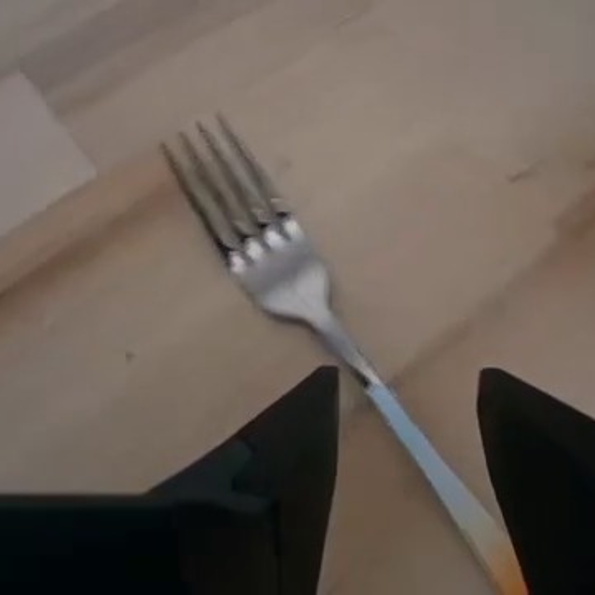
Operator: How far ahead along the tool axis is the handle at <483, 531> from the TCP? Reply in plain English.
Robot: For the fingertips to be even with the handle at <483, 531>, the arm must advance 0.012 meters.
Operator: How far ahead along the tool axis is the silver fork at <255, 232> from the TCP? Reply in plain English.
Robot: For the fingertips to be even with the silver fork at <255, 232>, the arm must advance 0.051 meters.
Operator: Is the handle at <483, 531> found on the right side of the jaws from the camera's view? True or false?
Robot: true
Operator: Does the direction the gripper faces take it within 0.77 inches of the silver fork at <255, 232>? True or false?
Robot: false
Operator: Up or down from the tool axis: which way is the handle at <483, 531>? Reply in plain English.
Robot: In gripper coordinates, pointing straight at the handle at <483, 531> requires the gripper to move down.
